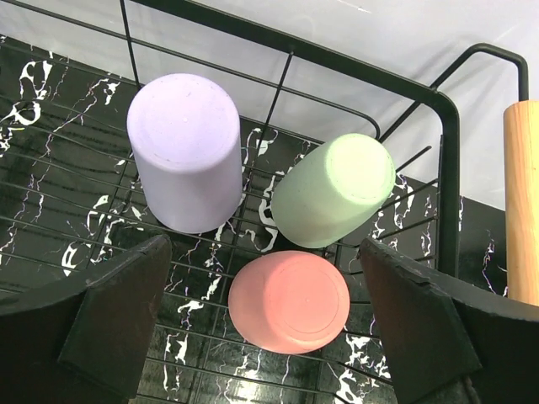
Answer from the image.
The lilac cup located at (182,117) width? It's about 0.059 metres across.
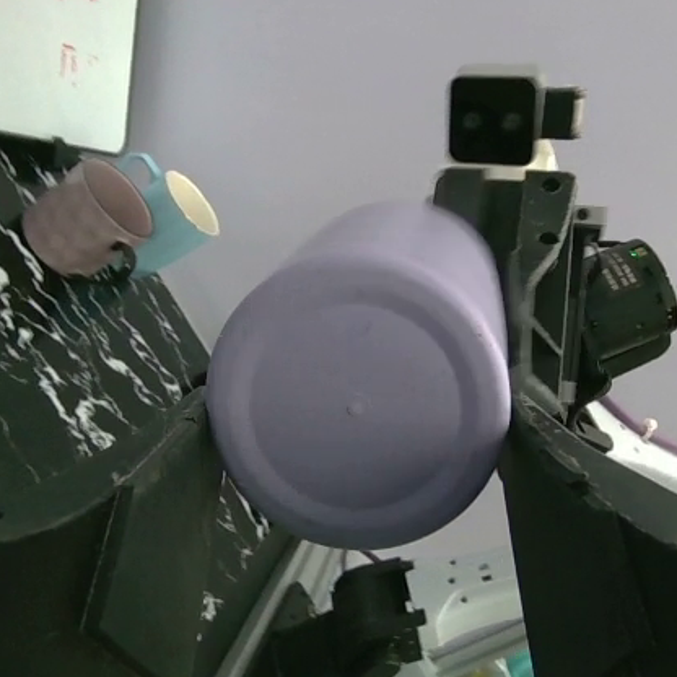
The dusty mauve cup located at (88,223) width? It's about 0.113 metres across.
